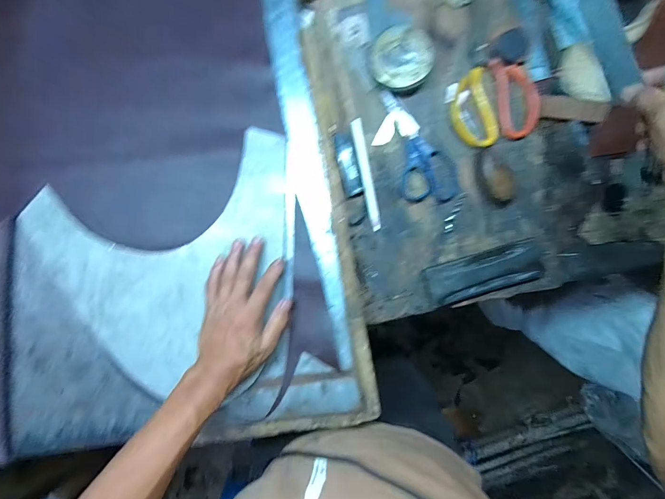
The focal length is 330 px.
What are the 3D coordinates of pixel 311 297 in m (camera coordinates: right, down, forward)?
(-0.026, 0.060, 0.418)

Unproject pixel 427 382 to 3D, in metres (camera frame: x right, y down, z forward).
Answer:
(0.387, 0.544, 1.365)

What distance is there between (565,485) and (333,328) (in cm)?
136.4

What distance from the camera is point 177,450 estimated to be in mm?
327

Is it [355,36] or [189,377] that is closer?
[189,377]

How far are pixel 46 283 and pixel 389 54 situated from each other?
1.697 feet

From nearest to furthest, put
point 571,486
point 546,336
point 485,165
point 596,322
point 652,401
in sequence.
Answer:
point 652,401 → point 485,165 → point 596,322 → point 546,336 → point 571,486

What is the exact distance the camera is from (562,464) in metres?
1.231

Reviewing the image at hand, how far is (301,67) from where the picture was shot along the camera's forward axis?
410 mm

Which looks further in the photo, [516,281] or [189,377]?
[516,281]

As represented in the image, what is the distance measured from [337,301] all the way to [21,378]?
425mm

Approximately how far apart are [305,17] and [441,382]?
4.442ft

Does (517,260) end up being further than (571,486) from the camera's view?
No

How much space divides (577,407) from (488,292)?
121.7 cm

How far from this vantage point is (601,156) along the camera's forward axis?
43.5cm

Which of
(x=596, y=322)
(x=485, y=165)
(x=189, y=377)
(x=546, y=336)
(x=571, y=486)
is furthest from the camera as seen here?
(x=571, y=486)

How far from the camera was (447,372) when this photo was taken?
4.498 feet

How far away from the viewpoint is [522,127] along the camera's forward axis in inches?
16.84

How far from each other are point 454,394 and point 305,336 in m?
1.195

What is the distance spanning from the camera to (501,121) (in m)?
0.425

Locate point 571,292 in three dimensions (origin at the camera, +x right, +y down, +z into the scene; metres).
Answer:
(0.594, 0.107, 0.829)

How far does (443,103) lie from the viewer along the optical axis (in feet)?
1.411

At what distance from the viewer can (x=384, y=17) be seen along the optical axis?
0.423m
